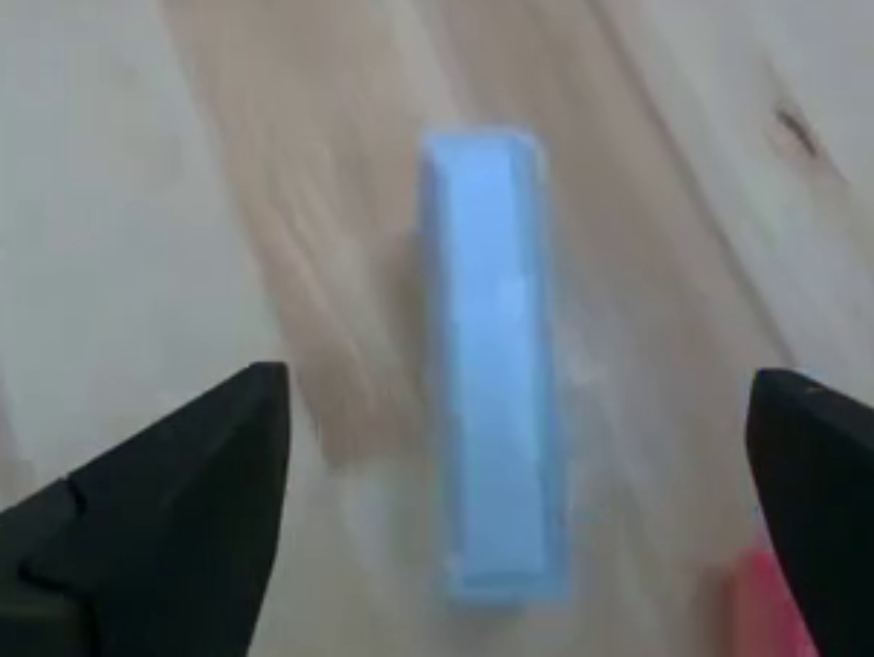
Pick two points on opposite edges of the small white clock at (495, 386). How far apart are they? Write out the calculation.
Physical size ~ 6.1 cm
Endpoints: (475, 132), (512, 602)
Size in pixels = sqrt((512 - 475)**2 + (602 - 132)**2) = 471 px
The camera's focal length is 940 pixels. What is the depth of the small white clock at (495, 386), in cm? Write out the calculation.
Depth = focal length * physical size / size in pixels = 940 * 6.1 / 471 = 12.2 cm
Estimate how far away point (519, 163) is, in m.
0.13
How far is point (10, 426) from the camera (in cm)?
14.5
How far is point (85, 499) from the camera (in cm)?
7.1
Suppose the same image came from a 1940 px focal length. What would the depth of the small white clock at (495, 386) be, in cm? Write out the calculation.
Depth = focal length * physical size / size in pixels = 1940 * 6.1 / 471 = 25.1 cm
